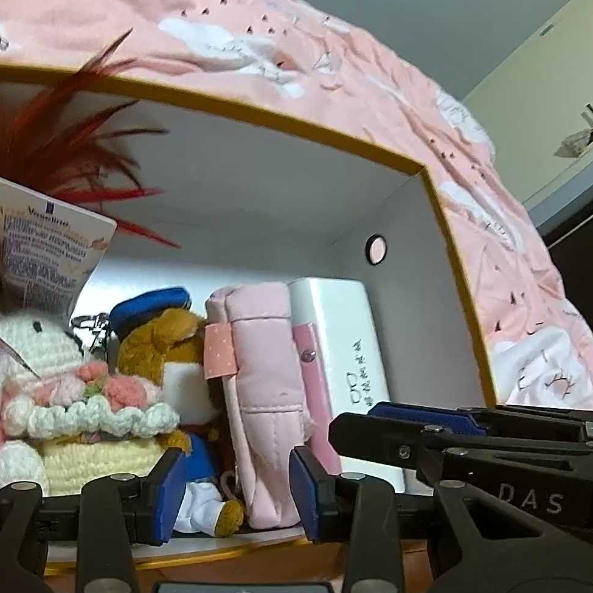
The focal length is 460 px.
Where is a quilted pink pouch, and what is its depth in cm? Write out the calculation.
Location: (251, 351)
Opposite edges: (227, 412), (305, 399)
Span in the image = √((305 - 227)² + (412 - 399)²) = 79 px
Actual span ≈ 3.6 cm
Depth = focal length × actual span / span in the image = 460 × 3.6 / 79 = 21.0 cm
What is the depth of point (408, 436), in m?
0.162
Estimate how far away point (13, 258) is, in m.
0.191
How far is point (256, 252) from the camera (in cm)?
33.6
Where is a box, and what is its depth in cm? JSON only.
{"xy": [264, 195], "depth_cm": 30.2}
